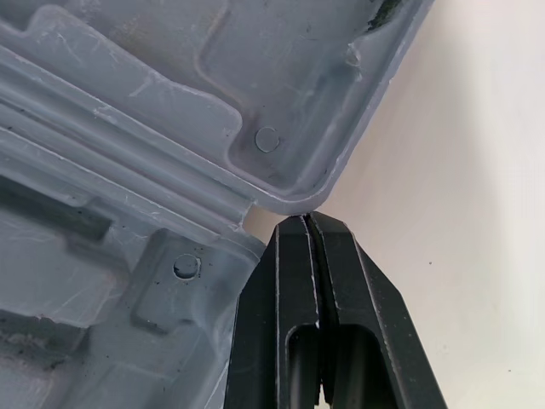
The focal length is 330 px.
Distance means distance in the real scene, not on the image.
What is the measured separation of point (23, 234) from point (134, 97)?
0.04m

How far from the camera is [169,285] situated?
9.8 cm

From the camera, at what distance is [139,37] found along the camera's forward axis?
9.0cm

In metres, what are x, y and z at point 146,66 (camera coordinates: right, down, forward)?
(-0.029, -0.032, 0.076)

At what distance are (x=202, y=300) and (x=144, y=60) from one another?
7.1cm

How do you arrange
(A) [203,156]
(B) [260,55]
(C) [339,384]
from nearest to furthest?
(C) [339,384], (A) [203,156], (B) [260,55]

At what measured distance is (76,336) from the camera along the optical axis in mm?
92

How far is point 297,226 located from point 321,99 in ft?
0.14

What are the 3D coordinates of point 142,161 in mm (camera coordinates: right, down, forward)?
(-30, -10, 76)

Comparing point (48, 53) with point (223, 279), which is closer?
point (48, 53)

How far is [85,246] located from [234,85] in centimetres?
5.9

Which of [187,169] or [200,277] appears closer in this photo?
[187,169]

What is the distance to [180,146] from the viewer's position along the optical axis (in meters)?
0.08

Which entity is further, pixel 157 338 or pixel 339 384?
pixel 157 338

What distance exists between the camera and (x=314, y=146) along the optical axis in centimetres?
9.5

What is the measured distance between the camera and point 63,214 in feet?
0.26

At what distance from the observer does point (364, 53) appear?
3.62 inches

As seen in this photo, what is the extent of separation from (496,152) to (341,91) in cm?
8.5

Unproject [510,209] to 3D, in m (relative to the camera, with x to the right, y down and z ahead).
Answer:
(0.103, 0.002, 0.143)

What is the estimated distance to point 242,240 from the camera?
0.09 meters

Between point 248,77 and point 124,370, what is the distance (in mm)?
95

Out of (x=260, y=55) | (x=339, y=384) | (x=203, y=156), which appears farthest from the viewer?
(x=260, y=55)

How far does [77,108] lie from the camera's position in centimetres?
7.1
